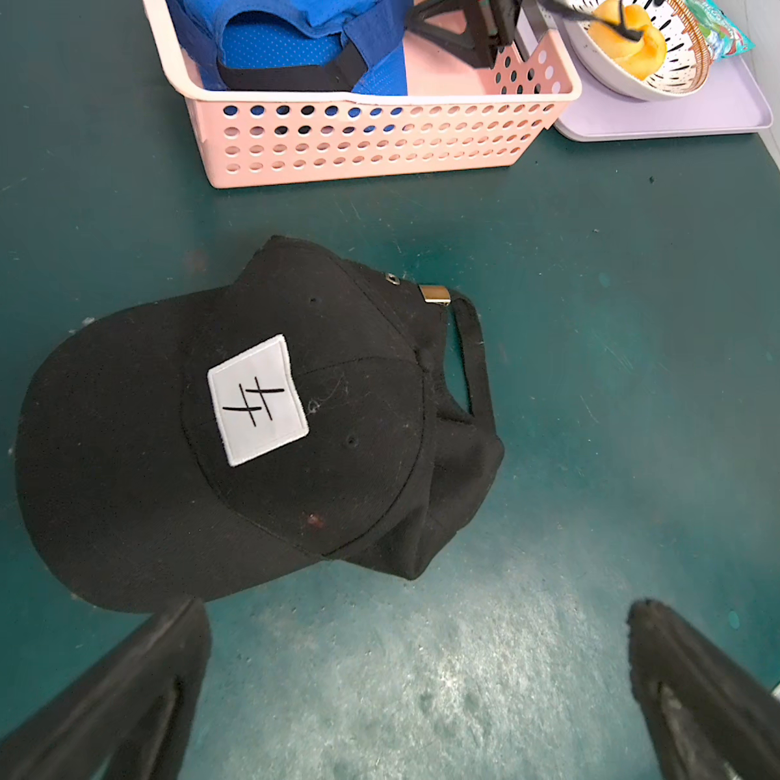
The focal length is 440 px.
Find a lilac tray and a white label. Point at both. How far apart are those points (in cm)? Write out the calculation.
Lilac tray: pixel (728, 106), depth ≈ 54.7 cm
White label: pixel (256, 402), depth ≈ 21.1 cm
Gap across the image ≈ 57.3 cm
Depth gap = 54.7 - 21.1 = 33.6 cm
Straight-line distance = √(gap across the image² + depth gap²) = √(57.3² + 33.6²) = 66.4 cm
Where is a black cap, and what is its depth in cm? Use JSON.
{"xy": [152, 524], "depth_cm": 22.0}
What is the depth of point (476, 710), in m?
0.264
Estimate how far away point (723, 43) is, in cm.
55.2
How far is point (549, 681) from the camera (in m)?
0.282
